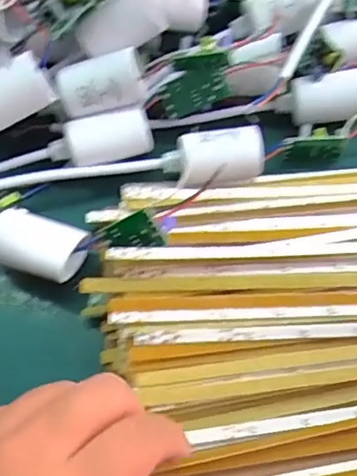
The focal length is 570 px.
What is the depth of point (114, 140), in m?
0.300
